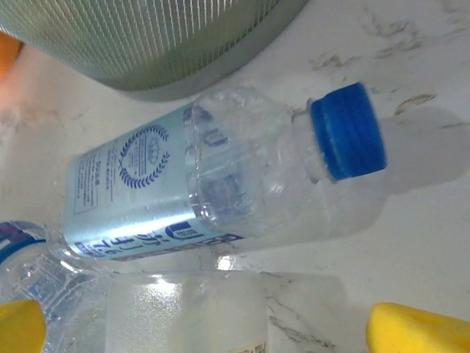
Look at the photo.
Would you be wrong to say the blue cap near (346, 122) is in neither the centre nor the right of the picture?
Yes

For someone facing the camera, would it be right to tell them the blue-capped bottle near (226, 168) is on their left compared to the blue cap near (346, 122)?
No

